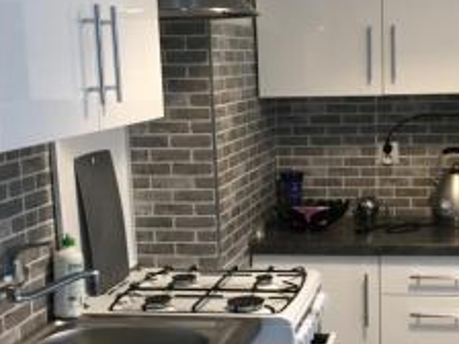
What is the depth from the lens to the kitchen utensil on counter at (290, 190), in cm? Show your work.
Edges: (290, 169), (290, 206)
Physical size across the view ~ 15.6 cm
Apparent size = 206 - 169 = 37 px
Focal length ~ 840 px
Depth = focal length * physical size / apparent size = 840 * 15.6 / 37 = 354.2 cm
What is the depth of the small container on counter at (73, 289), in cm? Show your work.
Edges: (69, 234), (68, 319)
Physical size across the view ~ 22.7 cm
Apparent size = sqrt((69 - 68)**2 + (319 - 234)**2) = 85 px
Depth = focal length * physical size / apparent size = 840 * 22.7 / 85 = 224.3 cm
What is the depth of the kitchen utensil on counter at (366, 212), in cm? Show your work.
Edges: (366, 196), (366, 233)
Physical size across the view ~ 14.9 cm
Apparent size = 233 - 196 = 37 px
Depth = focal length * physical size / apparent size = 840 * 14.9 / 37 = 338.3 cm
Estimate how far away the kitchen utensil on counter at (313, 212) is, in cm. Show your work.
Edges: (275, 215), (348, 210)
Physical size across the view ~ 29.4 cm
Apparent size = sqrt((348 - 275)**2 + (215 - 210)**2) = 73 px
Depth = focal length * physical size / apparent size = 840 * 29.4 / 73 = 338.3 cm
